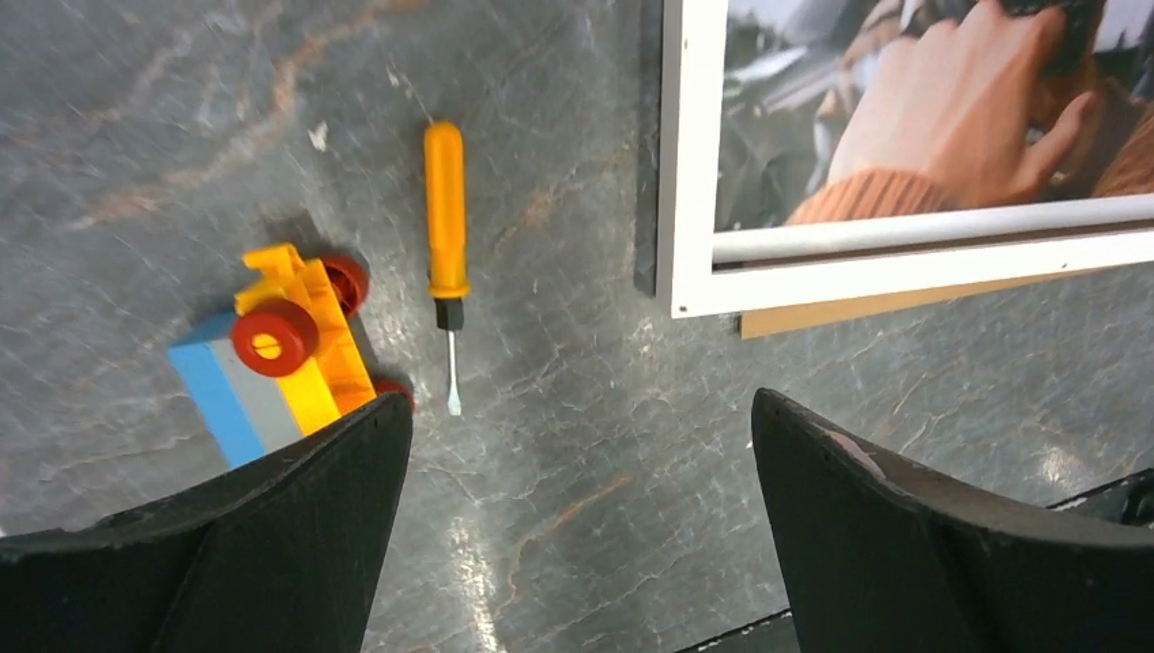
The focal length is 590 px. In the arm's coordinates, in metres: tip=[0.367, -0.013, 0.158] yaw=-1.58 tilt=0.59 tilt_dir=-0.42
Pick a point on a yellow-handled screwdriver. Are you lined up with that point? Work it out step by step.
Yellow-handled screwdriver: at (442, 135)
Spot straight below the gripper: (502, 269)
Gap right in the image ≈ -0.023 m
Gap up in the image ≈ 0.062 m
Image right, in the arm's axes = (cos(yaw), sin(yaw)) = (cos(-1.58), sin(-1.58)) = (-0.009, -1.000)
Image up, in the arm's axes = (-sin(yaw), cos(yaw)) = (1.000, -0.009)
Move = gap right * image right + gap up * image up = -0.023 * (-0.009, -1.000) + 0.062 * (1.000, -0.009) = (0.062, 0.022) m
Target = tip + move = (0.367, -0.013) + (0.062, 0.022) = (0.429, 0.009) m
Length of the move = sqrt(0.062^2 + 0.022^2) = 0.066 m
Lined up (within 0.02 m)? 0.066 >= 0.02, so no
